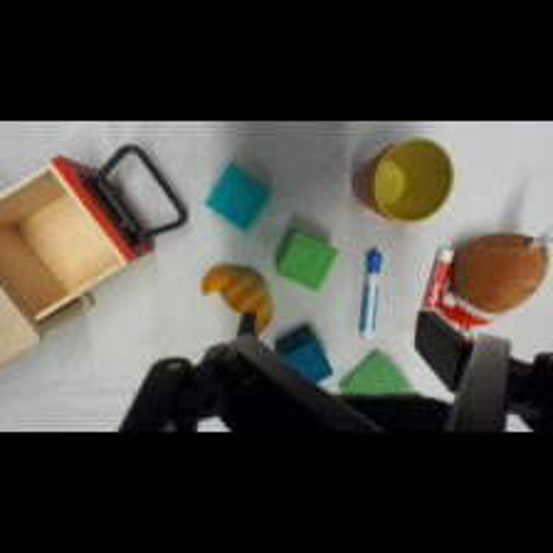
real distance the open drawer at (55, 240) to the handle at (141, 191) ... 12.6 centimeters
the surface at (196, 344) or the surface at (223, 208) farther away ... the surface at (196, 344)
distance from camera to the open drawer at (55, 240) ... 37.6 centimeters
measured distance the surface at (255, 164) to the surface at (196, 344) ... 26.1 centimeters
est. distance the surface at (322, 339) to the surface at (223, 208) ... 23.6 centimeters
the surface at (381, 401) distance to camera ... 8.5 centimeters
